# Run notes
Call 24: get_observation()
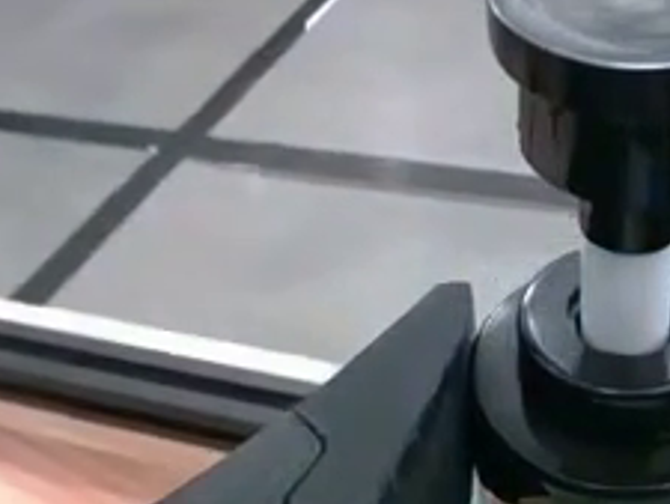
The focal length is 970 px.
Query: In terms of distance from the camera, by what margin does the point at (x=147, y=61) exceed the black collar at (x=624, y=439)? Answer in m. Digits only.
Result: 2.220
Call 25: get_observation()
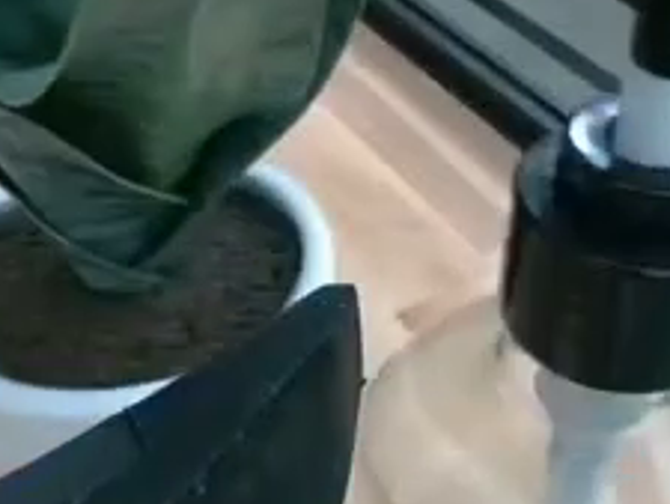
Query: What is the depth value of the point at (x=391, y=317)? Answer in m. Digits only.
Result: 0.329
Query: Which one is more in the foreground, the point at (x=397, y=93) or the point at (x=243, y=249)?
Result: point at (x=243, y=249)
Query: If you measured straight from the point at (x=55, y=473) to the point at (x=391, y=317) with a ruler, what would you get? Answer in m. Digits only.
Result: 0.261
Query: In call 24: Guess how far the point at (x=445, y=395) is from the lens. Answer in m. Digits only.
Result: 0.083
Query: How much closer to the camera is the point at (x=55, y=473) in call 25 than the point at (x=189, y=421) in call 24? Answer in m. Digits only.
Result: 0.263
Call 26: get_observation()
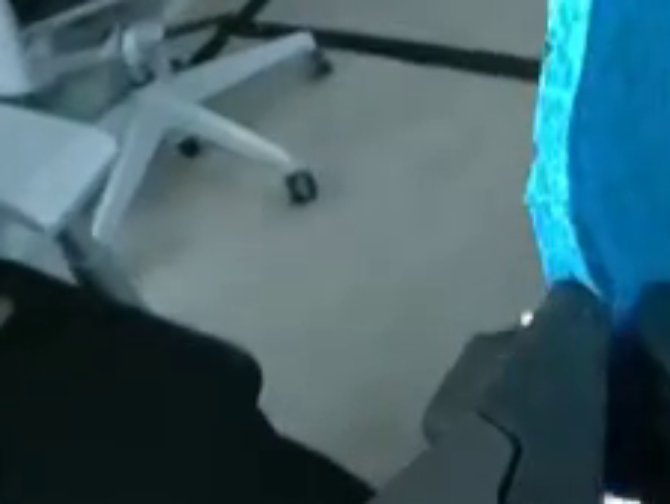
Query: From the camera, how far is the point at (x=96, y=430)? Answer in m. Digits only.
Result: 0.736
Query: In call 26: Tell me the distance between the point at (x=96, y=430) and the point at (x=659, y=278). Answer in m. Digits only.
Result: 0.671
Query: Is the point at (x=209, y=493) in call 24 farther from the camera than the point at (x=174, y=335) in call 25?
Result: No.
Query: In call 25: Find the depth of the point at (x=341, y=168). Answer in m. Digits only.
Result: 0.391
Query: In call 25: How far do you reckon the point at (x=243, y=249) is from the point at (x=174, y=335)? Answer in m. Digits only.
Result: 0.030
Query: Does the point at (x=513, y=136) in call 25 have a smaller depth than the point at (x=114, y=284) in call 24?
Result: Yes.
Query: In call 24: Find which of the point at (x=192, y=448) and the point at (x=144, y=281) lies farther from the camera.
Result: point at (x=144, y=281)
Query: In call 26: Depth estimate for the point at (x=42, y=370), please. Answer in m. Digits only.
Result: 0.782
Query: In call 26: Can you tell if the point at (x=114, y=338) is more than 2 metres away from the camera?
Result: No.
